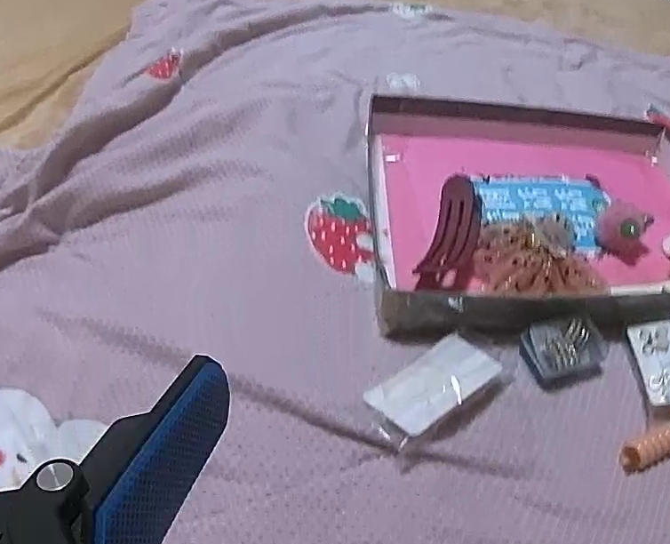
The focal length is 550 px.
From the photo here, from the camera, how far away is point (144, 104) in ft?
1.476

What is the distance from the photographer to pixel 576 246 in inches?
14.90

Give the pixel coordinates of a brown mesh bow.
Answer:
[537,260]

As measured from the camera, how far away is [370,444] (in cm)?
26.9

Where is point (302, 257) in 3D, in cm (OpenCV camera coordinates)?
(-2.1, -0.9, 36.0)

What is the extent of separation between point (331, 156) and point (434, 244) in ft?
0.409

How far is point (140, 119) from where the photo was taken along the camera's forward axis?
1.432ft

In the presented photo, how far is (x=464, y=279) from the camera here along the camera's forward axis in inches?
13.31

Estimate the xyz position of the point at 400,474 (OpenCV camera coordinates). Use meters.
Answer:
(0.029, 0.101, 0.258)

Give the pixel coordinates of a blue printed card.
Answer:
(541,202)

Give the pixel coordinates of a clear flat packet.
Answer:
[435,385]

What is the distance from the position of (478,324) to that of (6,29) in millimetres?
779

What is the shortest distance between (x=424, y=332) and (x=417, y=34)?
0.448 meters

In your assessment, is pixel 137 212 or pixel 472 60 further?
pixel 472 60

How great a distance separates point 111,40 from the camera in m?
0.604

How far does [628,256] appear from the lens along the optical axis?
1.223 ft

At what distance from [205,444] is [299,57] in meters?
0.512

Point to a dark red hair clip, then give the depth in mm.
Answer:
(448, 233), 365 mm

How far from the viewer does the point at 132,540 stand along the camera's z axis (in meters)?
0.075

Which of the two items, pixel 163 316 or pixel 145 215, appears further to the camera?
pixel 145 215

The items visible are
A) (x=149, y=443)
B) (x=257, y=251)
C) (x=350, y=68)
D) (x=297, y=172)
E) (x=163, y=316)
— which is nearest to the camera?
(x=149, y=443)
